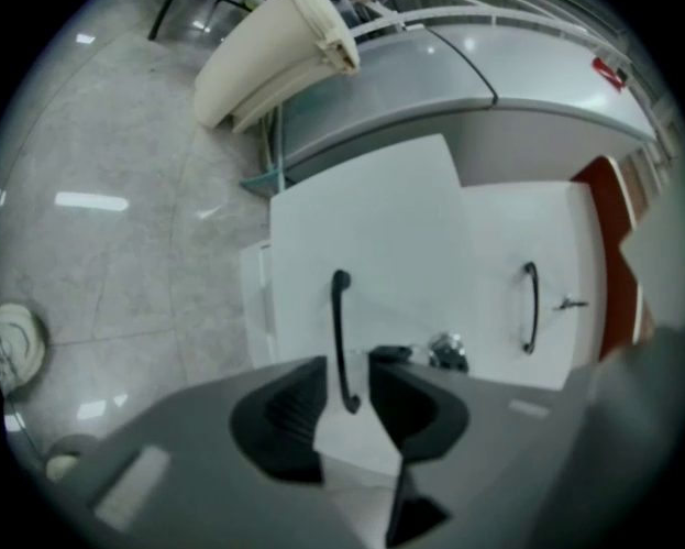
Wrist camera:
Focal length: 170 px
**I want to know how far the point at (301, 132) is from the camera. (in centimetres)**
~38.0 centimetres

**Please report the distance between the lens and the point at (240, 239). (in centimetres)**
~39.2 centimetres

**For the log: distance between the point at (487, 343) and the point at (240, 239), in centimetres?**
~53.4 centimetres

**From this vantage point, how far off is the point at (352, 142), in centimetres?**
~37.9 centimetres

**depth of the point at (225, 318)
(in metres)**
~0.346 metres

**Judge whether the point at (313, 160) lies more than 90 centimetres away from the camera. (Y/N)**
N

